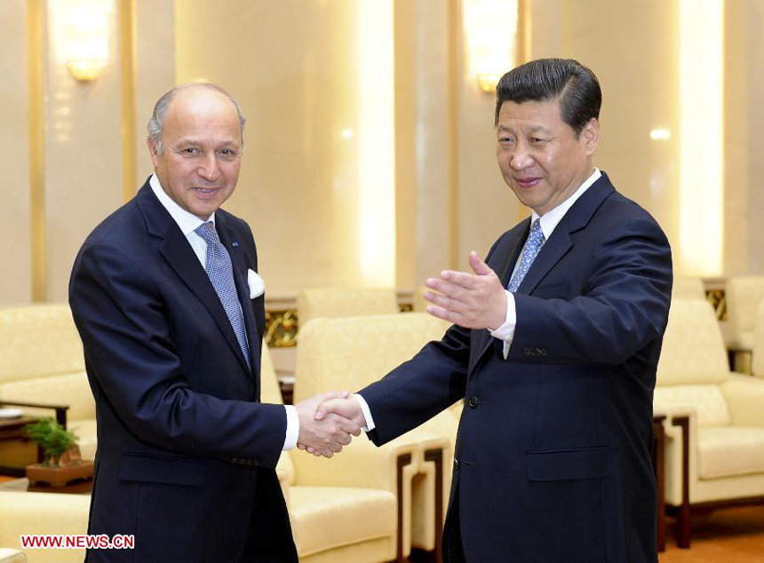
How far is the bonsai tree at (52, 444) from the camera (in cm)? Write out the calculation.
Edges: (37, 420), (59, 464)
Real span ≈ 18.7 cm
Span in the image = √((59 - 37)² + (464 - 420)²) = 49 px
Focal length ≈ 1040 px
Distance from the camera = focal length · real span / span in the image = 1040 · 18.7 / 49 = 396.9 cm
